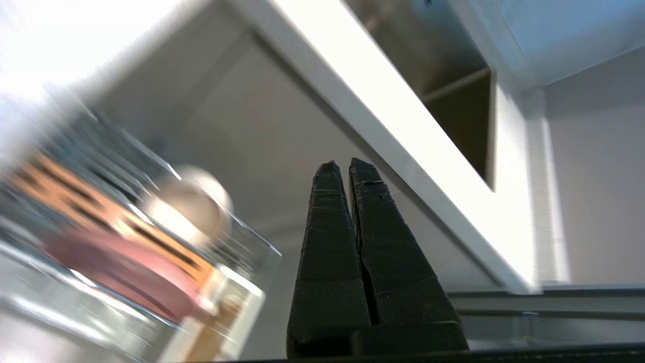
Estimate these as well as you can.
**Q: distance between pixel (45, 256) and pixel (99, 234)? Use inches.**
around 2.9 inches

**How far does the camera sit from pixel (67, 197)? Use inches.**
around 16.5 inches

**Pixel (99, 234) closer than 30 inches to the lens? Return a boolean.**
true

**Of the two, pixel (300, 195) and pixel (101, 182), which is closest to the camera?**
pixel (101, 182)

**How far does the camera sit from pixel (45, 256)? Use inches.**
around 16.6 inches

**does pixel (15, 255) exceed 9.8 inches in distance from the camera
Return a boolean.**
true

